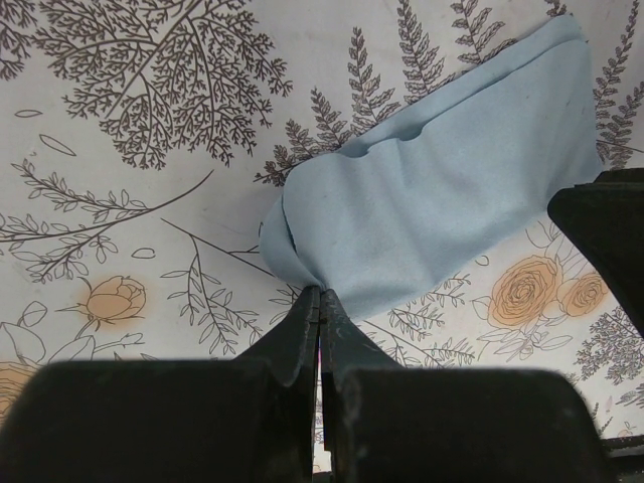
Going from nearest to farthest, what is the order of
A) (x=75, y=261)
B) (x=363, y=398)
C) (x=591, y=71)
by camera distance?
(x=363, y=398)
(x=75, y=261)
(x=591, y=71)

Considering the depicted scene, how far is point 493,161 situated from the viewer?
144 millimetres

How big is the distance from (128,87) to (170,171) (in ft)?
0.082

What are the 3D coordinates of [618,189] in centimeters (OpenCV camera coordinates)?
(9.8, -1.8, 12.9)

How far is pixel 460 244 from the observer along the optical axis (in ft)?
0.515

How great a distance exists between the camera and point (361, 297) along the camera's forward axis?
0.154 metres

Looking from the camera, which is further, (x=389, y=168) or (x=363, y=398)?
(x=389, y=168)

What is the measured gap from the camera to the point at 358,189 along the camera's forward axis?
135mm

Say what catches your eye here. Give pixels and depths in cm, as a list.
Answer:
- light-blue cloth [433, 191]: 14.4 cm

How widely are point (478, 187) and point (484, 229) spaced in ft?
0.063

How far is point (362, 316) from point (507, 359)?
0.317 ft

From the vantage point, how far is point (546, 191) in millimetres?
156

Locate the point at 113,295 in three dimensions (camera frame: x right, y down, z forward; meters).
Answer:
(-0.070, 0.017, 0.130)

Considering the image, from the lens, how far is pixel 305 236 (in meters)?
0.137

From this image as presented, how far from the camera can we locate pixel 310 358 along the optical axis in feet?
0.269

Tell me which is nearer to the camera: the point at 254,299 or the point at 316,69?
the point at 316,69

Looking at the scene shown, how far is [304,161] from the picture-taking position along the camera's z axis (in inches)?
5.04

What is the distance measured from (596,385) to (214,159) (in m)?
0.261
